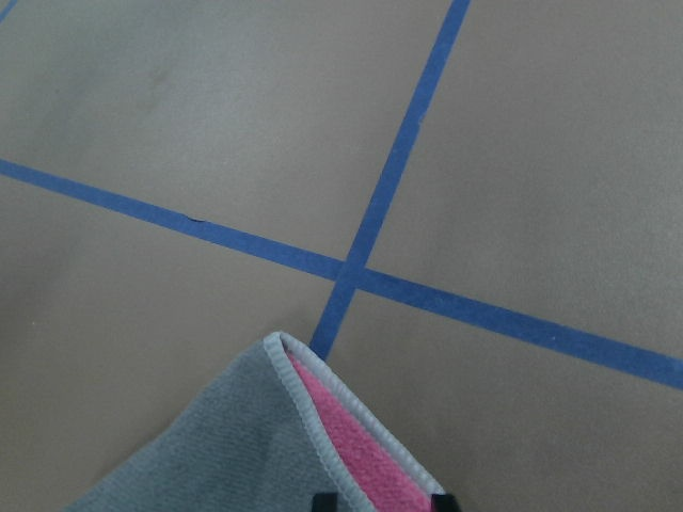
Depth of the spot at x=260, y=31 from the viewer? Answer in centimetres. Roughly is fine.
31 cm.

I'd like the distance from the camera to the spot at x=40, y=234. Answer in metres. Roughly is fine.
0.29 m.

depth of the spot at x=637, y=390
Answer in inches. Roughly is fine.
7 in.

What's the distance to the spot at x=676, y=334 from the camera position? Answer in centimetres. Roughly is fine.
17 cm.

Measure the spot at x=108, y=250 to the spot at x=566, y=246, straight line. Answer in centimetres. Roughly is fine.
23 cm.

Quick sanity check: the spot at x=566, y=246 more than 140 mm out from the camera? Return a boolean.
True

